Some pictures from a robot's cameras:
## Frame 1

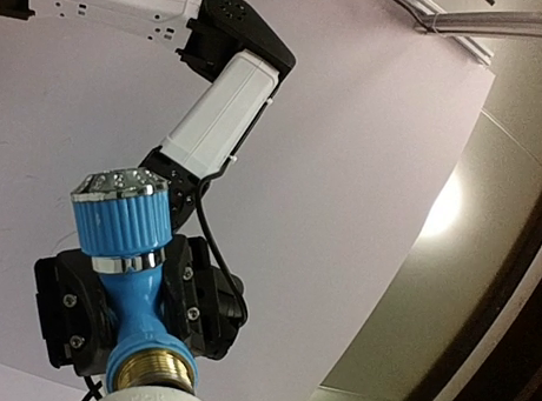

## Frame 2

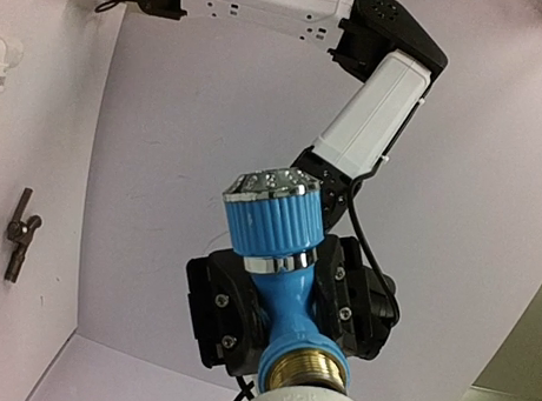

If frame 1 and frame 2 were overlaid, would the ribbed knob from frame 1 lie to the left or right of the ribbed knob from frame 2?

left

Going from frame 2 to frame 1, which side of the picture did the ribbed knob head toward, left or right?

left

